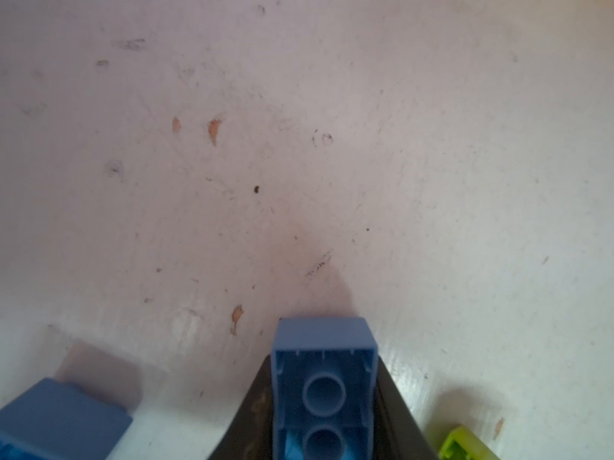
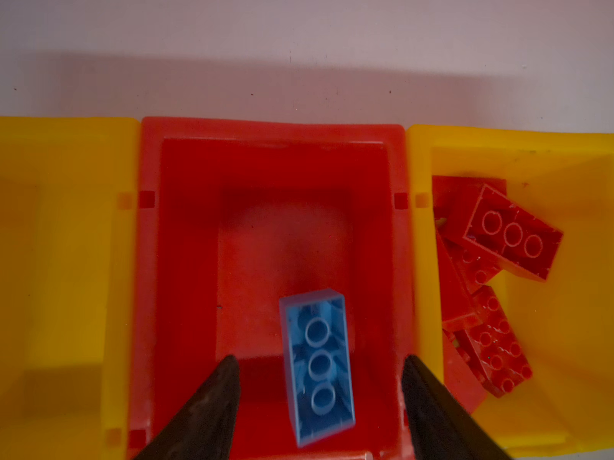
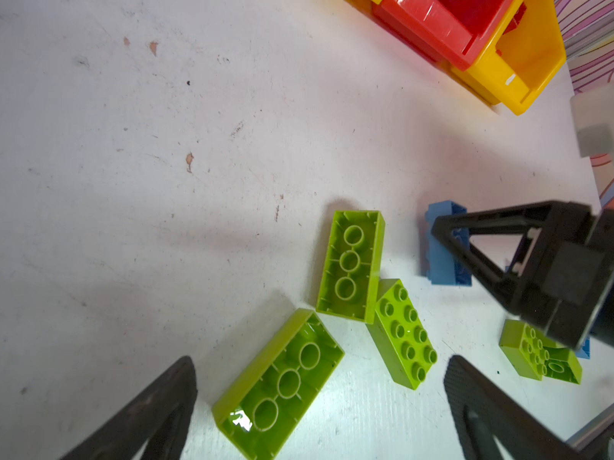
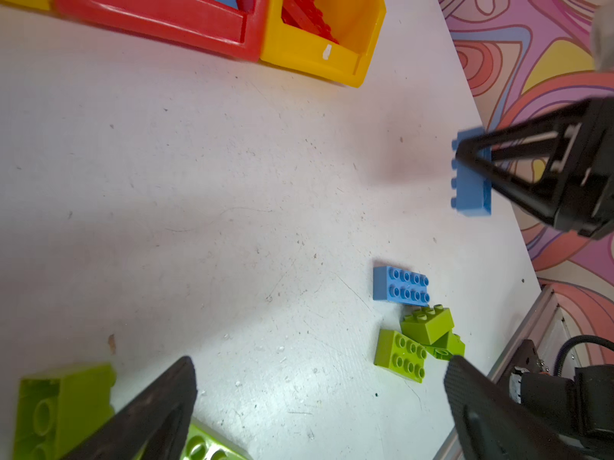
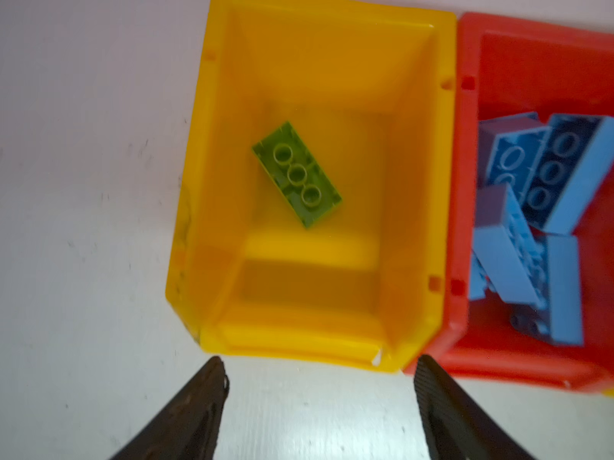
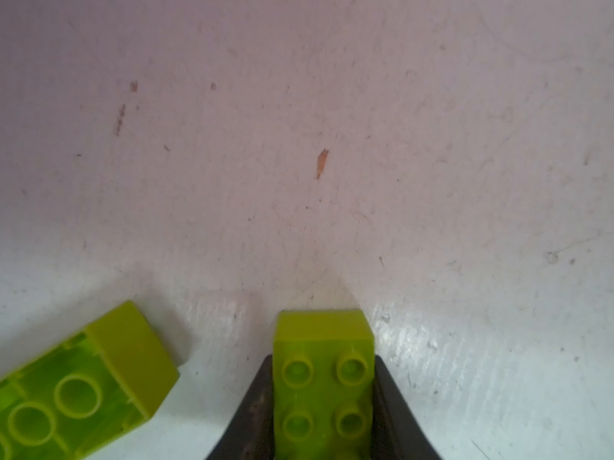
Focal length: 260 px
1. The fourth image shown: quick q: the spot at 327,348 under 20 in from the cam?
Yes
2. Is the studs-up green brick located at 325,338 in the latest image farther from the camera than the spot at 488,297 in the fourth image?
No
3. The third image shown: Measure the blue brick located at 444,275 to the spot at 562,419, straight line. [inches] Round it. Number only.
11
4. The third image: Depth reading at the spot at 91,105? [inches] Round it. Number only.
5
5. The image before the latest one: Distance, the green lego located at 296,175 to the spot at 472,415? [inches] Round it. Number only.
6
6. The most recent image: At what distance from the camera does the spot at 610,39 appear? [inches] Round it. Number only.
3
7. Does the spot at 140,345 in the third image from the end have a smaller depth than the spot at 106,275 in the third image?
No
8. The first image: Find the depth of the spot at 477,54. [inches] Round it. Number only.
4
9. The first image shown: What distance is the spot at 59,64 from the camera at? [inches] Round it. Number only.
3
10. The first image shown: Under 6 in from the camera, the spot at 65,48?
Yes
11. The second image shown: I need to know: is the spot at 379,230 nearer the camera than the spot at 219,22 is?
Yes
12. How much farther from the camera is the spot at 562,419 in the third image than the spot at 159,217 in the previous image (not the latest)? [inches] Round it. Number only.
4
